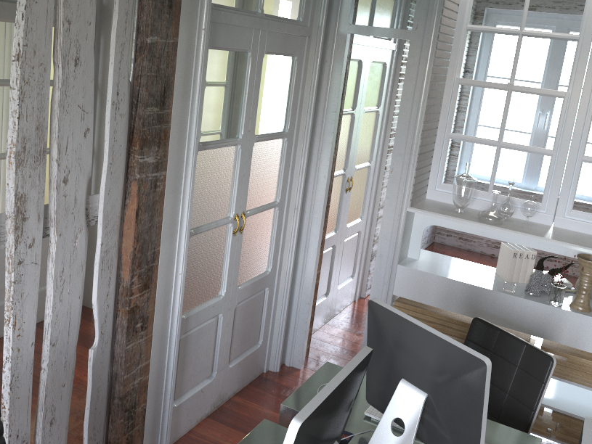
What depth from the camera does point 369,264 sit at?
216 inches

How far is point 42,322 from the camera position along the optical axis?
4.36 m

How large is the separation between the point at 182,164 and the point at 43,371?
38.2 inches

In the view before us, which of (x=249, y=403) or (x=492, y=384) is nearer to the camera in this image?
(x=492, y=384)

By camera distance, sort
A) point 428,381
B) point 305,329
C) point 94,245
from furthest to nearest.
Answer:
point 94,245 → point 305,329 → point 428,381

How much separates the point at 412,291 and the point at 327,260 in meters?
1.04

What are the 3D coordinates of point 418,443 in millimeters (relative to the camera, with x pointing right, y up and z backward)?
(422, -766, -2302)

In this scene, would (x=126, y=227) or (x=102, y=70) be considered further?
(x=102, y=70)

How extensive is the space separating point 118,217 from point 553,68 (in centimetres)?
250

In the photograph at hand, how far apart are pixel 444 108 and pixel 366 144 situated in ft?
3.80

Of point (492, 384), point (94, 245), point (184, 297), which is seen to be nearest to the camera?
point (492, 384)

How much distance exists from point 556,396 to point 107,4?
3610 mm

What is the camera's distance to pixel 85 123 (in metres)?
2.22

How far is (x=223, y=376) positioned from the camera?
11.9 feet

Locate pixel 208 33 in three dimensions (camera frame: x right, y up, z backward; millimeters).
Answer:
(-362, 786, -2619)

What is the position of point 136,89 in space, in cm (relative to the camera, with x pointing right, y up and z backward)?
(-61, 50, -241)

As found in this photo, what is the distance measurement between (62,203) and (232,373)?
1831mm

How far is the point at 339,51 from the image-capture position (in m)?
3.70

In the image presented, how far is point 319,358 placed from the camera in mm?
4412

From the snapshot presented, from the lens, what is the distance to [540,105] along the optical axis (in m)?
3.61

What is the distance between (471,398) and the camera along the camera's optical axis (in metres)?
1.95

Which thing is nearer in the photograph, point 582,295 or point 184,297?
point 184,297

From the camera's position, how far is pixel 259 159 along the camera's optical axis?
11.3 ft
